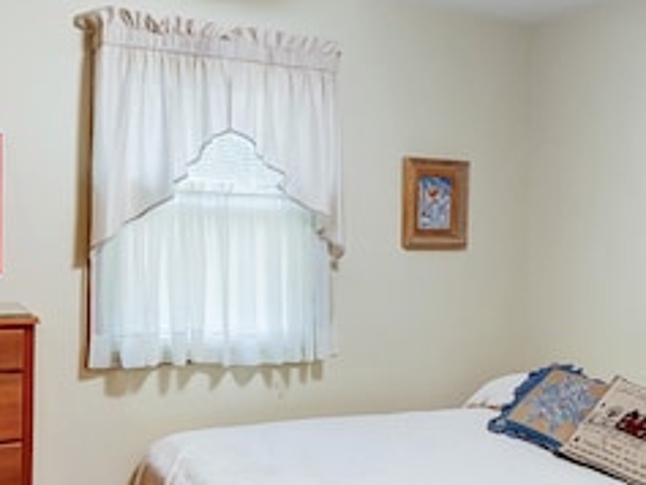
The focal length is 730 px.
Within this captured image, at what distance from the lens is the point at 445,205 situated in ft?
11.9

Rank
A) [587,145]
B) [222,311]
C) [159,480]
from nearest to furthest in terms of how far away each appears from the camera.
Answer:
[159,480]
[222,311]
[587,145]

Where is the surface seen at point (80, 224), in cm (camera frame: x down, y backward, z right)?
(-7, -276, -95)

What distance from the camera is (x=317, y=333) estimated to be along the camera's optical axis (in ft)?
10.5

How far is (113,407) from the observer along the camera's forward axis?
281 centimetres

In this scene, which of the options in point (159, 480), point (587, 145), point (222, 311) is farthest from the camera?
point (587, 145)

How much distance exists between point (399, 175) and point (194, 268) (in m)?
1.12

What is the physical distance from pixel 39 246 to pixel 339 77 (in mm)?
1510

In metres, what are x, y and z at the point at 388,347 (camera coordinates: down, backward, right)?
(0.49, -3.47, 0.29)

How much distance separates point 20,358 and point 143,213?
83cm

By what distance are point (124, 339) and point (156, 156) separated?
73 cm

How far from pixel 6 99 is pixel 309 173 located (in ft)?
4.11

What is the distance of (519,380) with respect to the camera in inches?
130

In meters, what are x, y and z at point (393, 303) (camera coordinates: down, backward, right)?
(0.29, -3.48, 0.31)

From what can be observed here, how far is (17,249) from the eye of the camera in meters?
2.64

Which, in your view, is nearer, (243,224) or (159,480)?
(159,480)

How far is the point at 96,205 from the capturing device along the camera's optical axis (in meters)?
2.71

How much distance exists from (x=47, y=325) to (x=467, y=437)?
5.46 ft

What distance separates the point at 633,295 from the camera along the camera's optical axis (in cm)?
334

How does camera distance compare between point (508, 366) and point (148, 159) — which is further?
point (508, 366)

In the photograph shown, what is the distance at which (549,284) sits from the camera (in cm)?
374

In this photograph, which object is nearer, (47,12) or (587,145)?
(47,12)

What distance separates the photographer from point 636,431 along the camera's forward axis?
2592mm
